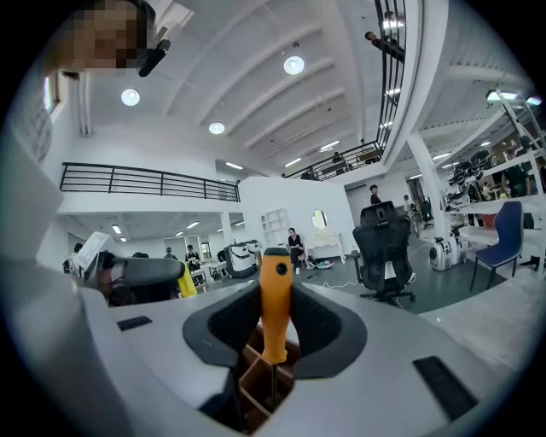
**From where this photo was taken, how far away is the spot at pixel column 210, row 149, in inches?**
About 188.9 in

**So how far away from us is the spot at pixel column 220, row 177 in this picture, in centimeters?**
About 573.3 cm

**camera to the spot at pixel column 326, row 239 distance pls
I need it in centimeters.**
About 334.4 cm

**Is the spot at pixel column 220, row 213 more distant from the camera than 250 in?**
No

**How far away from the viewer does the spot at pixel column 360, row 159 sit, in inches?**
About 171.1 in

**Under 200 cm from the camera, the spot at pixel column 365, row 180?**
No

